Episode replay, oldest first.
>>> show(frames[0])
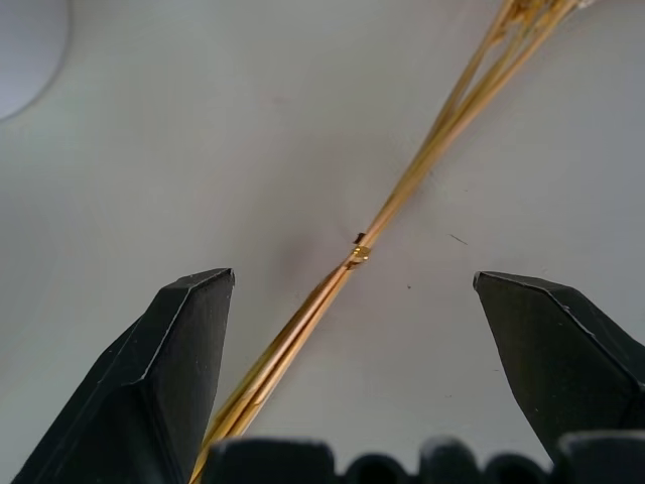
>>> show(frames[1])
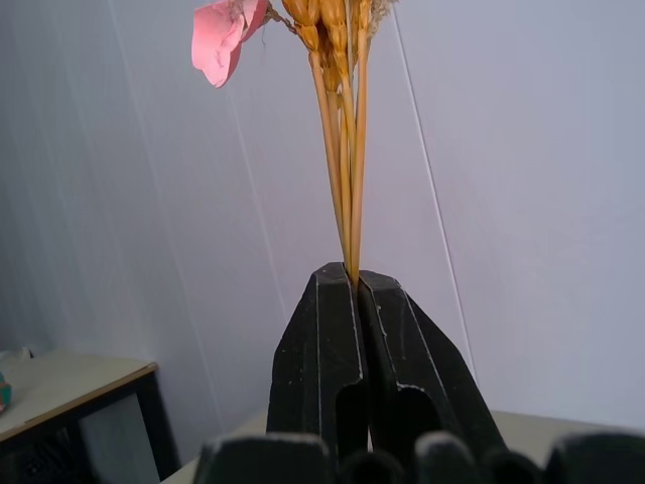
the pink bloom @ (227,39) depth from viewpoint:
4.6 in
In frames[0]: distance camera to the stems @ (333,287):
4.7 in
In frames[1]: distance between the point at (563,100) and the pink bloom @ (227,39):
18.2 in
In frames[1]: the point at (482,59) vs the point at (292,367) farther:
the point at (482,59)
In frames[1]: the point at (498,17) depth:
18.6 in
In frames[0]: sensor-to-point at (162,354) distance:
2.5 in
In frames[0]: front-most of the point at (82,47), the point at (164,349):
the point at (164,349)
